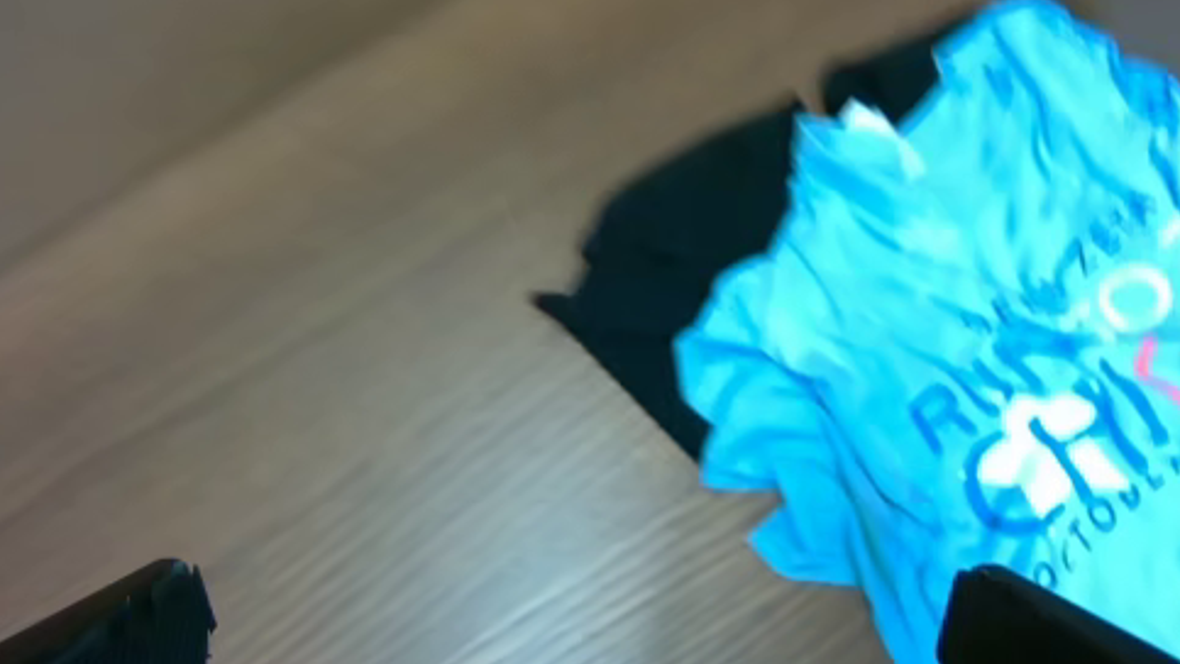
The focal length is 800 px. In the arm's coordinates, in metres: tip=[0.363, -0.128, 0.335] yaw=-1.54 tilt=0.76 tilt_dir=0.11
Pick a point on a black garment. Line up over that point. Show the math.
Black garment: pixel (692, 218)
Going straight down, the gripper lands at: (627, 589)
Offset right in the image ≈ 0.042 m
Offset up in the image ≈ 0.209 m
Image right, in the arm's axes = (cos(yaw), sin(yaw)) = (cos(-1.54), sin(-1.54)) = (0.031, -1.000)
Image up, in the arm's axes = (-sin(yaw), cos(yaw)) = (1.000, 0.031)
Move = offset right × image right + offset up × image up = 0.042 × (0.031, -1.000) + 0.209 × (1.000, 0.031) = (0.210, -0.036) m
New position = tip + move = (0.363, -0.128) + (0.210, -0.036) = (0.573, -0.164) m
Length of the move = √(0.210² + (-0.036)²) = 0.213 m
Lined up before moving (within 0.02 m)? 0.213 ≥ 0.02, so no
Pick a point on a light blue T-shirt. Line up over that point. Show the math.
Light blue T-shirt: pixel (1024, 362)
Going straight down, the gripper lands at: (627, 589)
Offset right in the image ≈ 0.214 m
Offset up in the image ≈ 0.115 m
Image right, in the arm's axes = (cos(yaw), sin(yaw)) = (cos(-1.54), sin(-1.54)) = (0.031, -1.000)
Image up, in the arm's axes = (-sin(yaw), cos(yaw)) = (1.000, 0.031)
Move = offset right × image right + offset up × image up = 0.214 × (0.031, -1.000) + 0.115 × (1.000, 0.031) = (0.122, -0.210) m
New position = tip + move = (0.363, -0.128) + (0.122, -0.210) = (0.485, -0.338) m
Length of the move = √(0.122² + (-0.210)²) = 0.243 m
Lined up before moving (within 0.02 m)? 0.243 ≥ 0.02, so no
